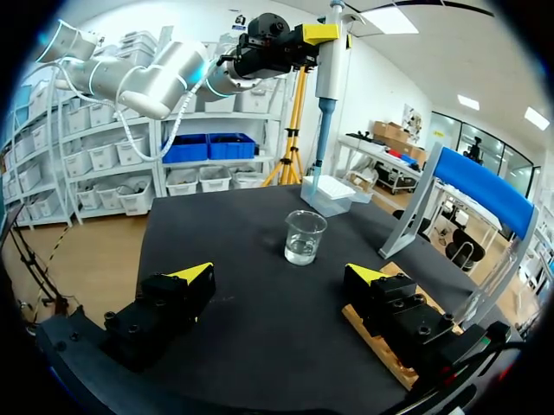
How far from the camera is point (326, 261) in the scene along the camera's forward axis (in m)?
0.33

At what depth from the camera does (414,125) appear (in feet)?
11.34

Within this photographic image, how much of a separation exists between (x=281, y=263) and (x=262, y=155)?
1.61 metres

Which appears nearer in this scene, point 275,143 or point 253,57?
point 253,57

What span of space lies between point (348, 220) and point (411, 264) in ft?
0.69

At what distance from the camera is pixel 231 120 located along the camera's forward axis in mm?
1920

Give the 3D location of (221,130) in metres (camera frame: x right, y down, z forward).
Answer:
(-0.691, -0.832, 1.927)

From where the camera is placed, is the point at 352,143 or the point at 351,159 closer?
the point at 352,143

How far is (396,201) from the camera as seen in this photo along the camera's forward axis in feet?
8.67

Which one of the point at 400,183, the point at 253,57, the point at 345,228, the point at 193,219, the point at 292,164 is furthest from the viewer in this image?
the point at 400,183

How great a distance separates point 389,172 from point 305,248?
3217 mm

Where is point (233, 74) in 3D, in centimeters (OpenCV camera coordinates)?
(-8.3, -22.2, 25.5)

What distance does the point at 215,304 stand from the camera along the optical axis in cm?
22.3

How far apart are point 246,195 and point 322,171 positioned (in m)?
2.59

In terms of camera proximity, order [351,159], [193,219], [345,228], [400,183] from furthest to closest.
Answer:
[400,183] > [351,159] > [345,228] > [193,219]

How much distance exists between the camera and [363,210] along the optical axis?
1.736 feet

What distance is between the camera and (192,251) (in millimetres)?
307

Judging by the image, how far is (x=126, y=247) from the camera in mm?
1068

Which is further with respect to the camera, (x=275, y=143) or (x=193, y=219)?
(x=275, y=143)

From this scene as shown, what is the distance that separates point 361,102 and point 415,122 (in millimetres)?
2274

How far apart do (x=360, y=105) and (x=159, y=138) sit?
2941mm

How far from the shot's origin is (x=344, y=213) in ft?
1.64

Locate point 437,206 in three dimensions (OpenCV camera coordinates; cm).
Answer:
(161.2, 4.6, 136.3)
